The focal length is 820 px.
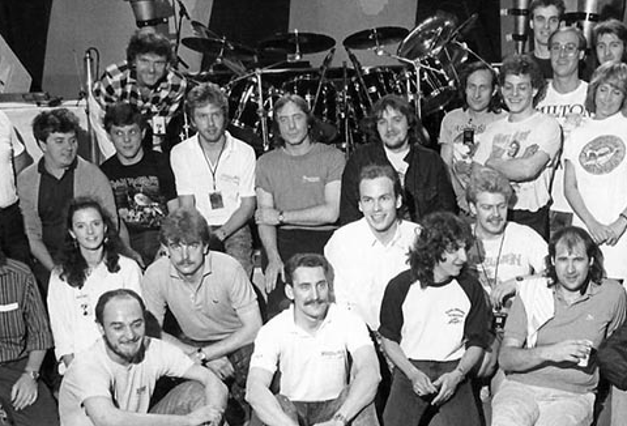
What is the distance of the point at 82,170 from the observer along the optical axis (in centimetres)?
401

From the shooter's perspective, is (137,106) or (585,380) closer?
(585,380)

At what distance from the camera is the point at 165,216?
4.00m

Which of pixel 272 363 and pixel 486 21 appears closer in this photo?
pixel 272 363

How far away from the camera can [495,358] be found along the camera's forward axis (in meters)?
3.20

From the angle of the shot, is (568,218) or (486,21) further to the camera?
(486,21)

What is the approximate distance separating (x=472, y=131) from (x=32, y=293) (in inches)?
81.1

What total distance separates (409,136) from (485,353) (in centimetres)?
113

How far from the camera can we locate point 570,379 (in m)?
2.88

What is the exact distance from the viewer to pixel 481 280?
3312 mm

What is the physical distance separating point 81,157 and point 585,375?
9.14ft

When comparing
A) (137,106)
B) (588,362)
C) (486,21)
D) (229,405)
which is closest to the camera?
(588,362)

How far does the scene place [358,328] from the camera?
3015 mm

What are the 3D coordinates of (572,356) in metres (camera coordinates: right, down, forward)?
(0.92, 0.51, 2.81)

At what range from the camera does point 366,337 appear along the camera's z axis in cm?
299

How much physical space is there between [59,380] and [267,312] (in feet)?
3.14

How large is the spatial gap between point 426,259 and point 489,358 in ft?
1.55

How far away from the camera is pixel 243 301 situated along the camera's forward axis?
3.48m

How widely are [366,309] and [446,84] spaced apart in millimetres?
2000

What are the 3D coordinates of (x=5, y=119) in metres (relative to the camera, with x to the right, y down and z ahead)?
(-1.38, -0.41, 4.06)

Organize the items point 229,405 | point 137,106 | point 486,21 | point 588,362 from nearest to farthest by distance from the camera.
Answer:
point 588,362 < point 229,405 < point 137,106 < point 486,21

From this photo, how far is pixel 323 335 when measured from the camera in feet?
9.85

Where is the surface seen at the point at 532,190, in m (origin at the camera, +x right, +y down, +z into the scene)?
(0.97, -0.10, 3.57)
